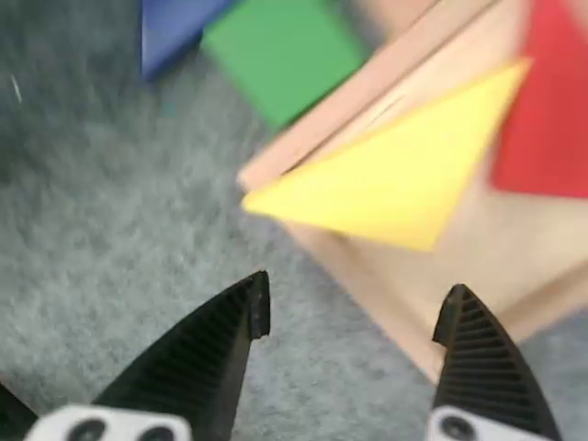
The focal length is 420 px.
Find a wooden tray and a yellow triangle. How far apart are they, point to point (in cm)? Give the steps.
Wooden tray: pixel (515, 277), depth ≈ 16.7 cm
Yellow triangle: pixel (396, 175), depth ≈ 14.0 cm
Gap across the image ≈ 6.6 cm
Depth gap = 16.7 - 14.0 = 2.7 cm
Distance = √(gap across the image² + depth gap²) = √(6.6² + 2.7²) = 7.1 cm
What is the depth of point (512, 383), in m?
0.08
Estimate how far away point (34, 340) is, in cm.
17.8
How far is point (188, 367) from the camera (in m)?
0.09
